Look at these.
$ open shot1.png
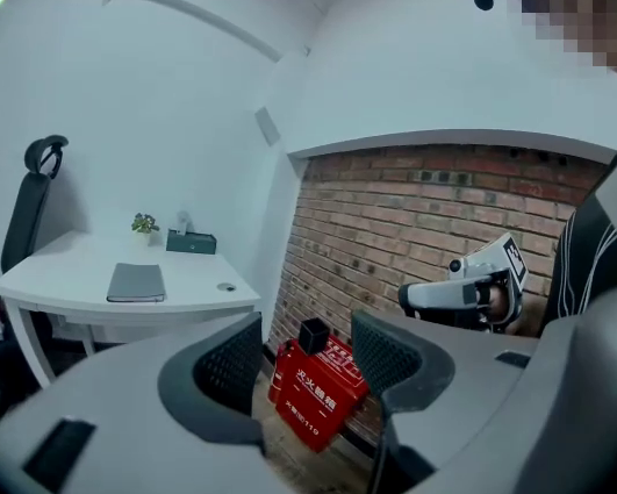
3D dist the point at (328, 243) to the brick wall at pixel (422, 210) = 45.6 centimeters.
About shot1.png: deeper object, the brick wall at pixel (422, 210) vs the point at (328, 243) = The point at (328, 243).
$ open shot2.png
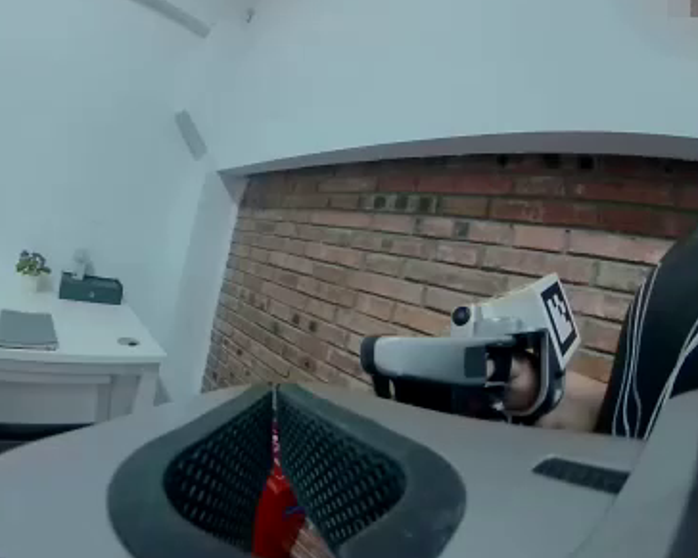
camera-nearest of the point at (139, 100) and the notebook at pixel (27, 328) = The notebook at pixel (27, 328).
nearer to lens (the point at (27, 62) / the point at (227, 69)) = The point at (27, 62).
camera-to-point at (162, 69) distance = 90.1 centimeters.
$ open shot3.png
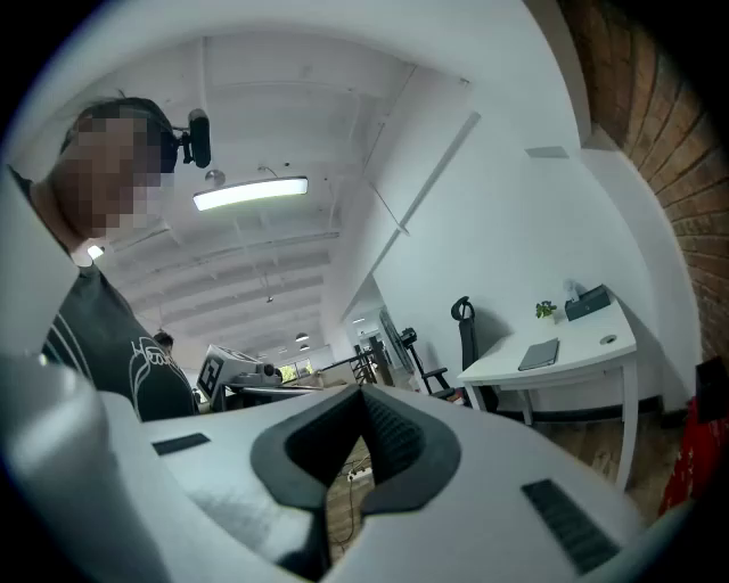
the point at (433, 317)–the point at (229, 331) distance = 571.8 centimeters.
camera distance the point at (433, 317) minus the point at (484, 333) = 50.3 centimeters.
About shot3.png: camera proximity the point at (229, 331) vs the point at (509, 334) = The point at (509, 334).
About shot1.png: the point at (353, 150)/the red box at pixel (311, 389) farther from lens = The point at (353, 150).
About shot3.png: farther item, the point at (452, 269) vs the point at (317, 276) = The point at (317, 276).
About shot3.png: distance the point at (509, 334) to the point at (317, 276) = 453.3 centimeters.
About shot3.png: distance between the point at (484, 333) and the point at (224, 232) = 381.2 centimeters.
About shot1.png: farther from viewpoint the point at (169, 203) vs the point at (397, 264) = The point at (169, 203).
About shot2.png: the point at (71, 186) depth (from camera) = 73.8 centimeters.
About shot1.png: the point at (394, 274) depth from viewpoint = 63.1 centimeters.
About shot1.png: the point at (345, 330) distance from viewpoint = 76.3 centimeters.
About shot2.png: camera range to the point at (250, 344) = 106.3 centimeters.
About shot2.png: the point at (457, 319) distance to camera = 27.9 centimeters.
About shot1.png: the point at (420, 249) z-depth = 56.8 centimeters.
